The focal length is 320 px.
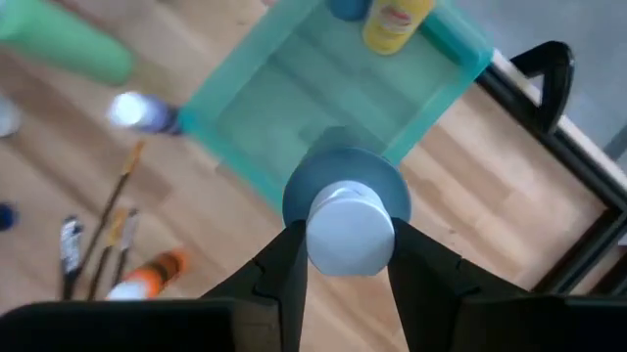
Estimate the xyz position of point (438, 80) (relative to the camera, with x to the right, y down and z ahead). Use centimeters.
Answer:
(13.4, -10.7, 35.6)

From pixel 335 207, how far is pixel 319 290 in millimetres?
306

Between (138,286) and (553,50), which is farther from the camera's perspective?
(553,50)

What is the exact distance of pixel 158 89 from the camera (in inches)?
13.90

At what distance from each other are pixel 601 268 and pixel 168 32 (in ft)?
1.835

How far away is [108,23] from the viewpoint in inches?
13.72

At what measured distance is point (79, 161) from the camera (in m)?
0.355

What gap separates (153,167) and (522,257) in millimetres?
439

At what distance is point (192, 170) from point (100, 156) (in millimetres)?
105

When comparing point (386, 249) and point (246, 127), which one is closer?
point (386, 249)

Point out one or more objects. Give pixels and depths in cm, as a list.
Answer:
- tray (323,98): 35.7 cm

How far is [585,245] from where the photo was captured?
358mm

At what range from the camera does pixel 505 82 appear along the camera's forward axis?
348 mm

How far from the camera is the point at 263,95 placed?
1.167ft

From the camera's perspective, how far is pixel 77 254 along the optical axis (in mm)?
358

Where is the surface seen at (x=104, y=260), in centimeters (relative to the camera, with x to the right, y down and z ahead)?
(-24.7, 9.8, 35.9)

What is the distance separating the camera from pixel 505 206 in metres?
0.366

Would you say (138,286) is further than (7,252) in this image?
No
